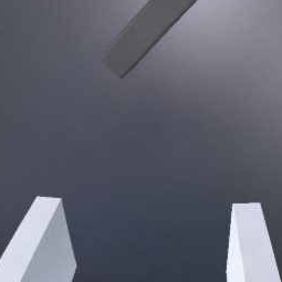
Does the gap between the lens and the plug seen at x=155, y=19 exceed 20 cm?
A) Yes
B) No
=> B) No
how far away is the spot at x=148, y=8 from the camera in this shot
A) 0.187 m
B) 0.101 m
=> B) 0.101 m
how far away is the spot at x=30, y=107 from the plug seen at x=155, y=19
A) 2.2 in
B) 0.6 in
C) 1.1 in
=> A) 2.2 in
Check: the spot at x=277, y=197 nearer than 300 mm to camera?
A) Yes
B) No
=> A) Yes
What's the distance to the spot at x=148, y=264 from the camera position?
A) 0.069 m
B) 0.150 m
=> B) 0.150 m
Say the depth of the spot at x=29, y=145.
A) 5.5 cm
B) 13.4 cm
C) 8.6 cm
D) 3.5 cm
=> B) 13.4 cm
